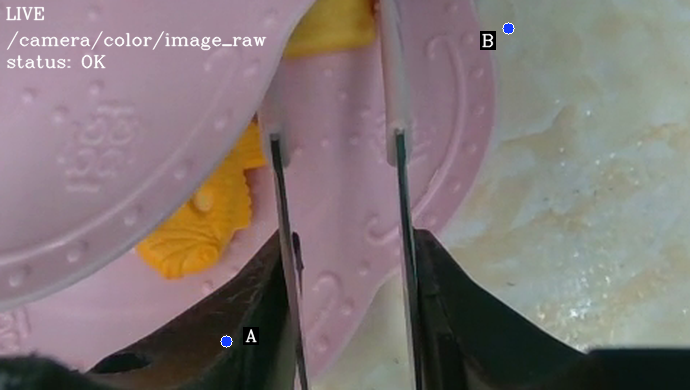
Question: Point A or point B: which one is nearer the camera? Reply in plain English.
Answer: Point A is closer.

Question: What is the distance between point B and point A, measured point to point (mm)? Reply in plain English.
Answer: Estimated: 168 mm.

